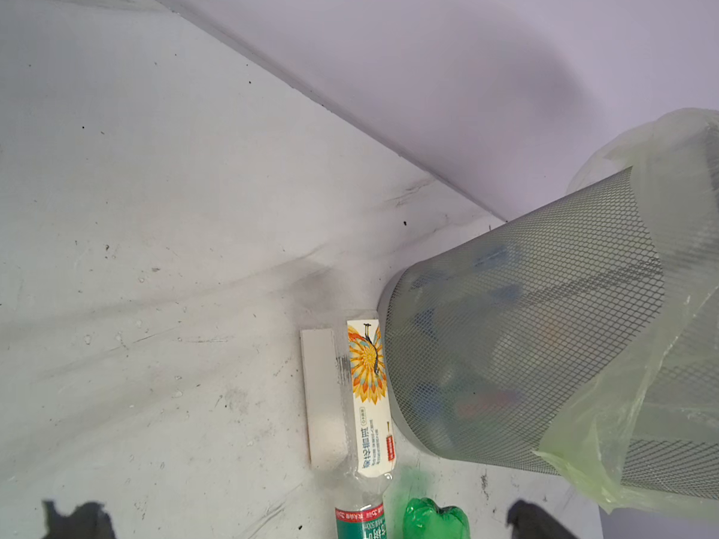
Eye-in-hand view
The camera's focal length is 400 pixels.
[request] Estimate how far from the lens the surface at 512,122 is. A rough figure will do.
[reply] 0.55 meters
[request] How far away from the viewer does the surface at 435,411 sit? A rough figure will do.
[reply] 0.37 meters
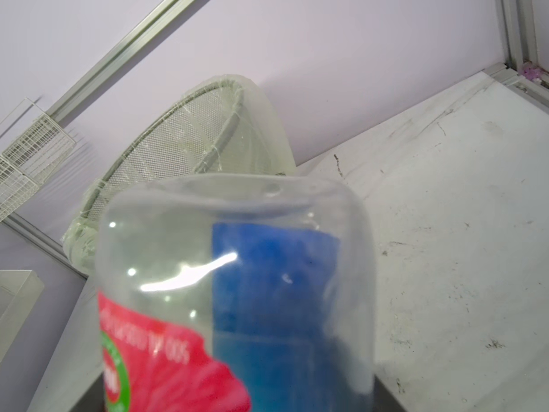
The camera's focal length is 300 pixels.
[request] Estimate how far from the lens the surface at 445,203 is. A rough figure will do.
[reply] 0.45 meters
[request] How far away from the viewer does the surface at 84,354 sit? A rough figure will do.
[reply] 0.67 meters
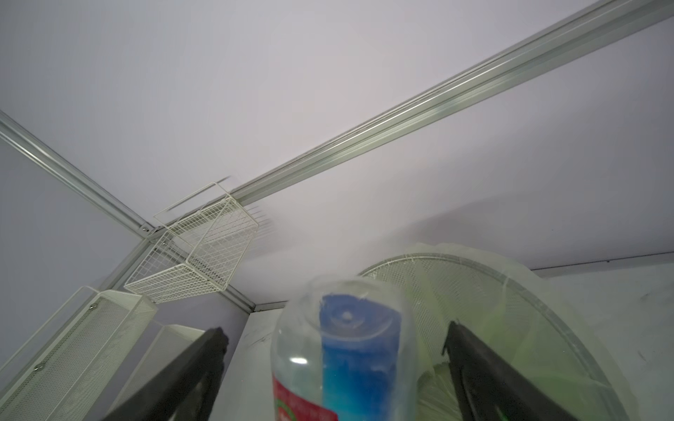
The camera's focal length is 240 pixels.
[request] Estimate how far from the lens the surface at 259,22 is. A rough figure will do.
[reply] 0.30 meters
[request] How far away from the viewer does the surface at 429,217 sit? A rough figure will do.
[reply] 0.46 meters
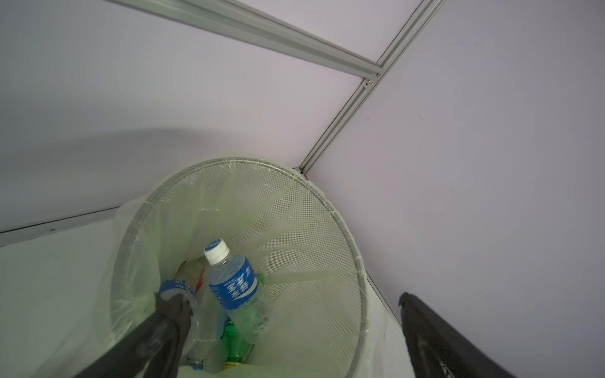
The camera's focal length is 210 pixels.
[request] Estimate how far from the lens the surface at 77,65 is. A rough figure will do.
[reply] 0.24 meters
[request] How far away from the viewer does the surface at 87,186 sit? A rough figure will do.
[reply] 0.37 meters
